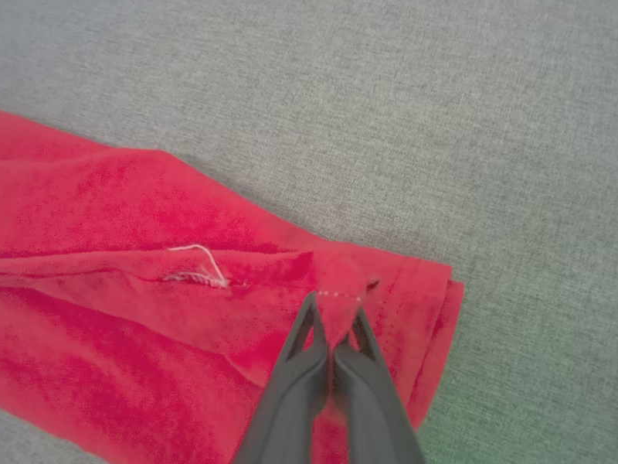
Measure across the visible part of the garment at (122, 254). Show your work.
Actual span ≈ 12.5 cm
Opposite edges: (51, 432), (163, 152)
Span in pixels = √((163 - 51)² + (432 - 152)²) = 302 px
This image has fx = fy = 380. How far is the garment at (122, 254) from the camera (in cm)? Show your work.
Depth = focal length × actual span / span in pixels = 380 × 12.5 / 302 = 15.7 cm
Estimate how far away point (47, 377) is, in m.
0.156
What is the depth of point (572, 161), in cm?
16.1
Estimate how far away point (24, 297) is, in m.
0.167
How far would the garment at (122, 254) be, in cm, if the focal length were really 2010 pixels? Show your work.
Depth = focal length × actual span / span in pixels = 2010 × 12.5 / 302 = 83.2 cm
